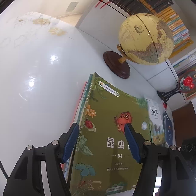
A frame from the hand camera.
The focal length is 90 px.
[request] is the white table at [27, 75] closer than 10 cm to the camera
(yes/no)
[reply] no
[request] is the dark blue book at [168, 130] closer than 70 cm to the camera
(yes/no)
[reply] yes
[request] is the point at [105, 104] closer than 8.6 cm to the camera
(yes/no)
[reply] no
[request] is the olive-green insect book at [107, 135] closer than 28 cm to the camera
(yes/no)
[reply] yes
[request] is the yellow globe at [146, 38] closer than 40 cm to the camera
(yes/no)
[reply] yes
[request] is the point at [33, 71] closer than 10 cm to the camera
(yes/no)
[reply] no
